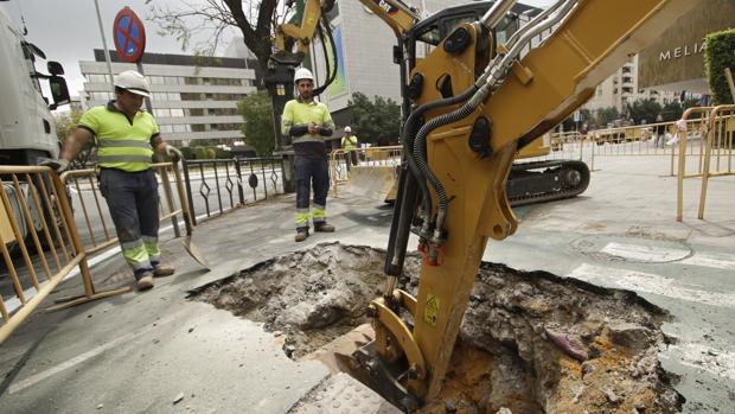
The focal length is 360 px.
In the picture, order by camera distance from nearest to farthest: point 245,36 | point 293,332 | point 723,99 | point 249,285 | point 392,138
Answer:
point 293,332, point 249,285, point 245,36, point 723,99, point 392,138

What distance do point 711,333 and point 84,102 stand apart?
2444 inches

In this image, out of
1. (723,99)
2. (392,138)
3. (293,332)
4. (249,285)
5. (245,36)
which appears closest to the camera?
(293,332)

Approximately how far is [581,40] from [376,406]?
1692mm

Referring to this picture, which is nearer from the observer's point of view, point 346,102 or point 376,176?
point 376,176

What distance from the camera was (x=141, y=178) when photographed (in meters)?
3.61

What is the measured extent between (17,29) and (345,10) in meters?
42.9

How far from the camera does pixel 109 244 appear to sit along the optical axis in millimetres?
3811

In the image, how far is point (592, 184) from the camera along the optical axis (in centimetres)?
763

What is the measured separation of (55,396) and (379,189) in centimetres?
468

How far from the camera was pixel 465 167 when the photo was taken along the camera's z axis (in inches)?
58.2

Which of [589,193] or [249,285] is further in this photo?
[589,193]

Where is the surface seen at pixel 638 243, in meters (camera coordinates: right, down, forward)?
(2.59, 0.35, 3.46)

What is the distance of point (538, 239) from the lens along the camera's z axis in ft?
12.6

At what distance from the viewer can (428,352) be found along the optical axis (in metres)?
1.75

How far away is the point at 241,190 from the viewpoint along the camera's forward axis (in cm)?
850

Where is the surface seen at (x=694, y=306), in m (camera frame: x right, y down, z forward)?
(1.99, 0.61, 2.21)

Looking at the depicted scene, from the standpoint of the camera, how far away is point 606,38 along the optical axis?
3.58 feet

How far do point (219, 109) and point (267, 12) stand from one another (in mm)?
61369

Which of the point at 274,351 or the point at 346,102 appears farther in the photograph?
the point at 346,102

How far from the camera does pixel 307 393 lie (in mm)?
1763

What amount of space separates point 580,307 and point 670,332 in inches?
19.3

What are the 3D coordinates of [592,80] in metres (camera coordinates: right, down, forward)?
(0.72, -0.41, 1.16)
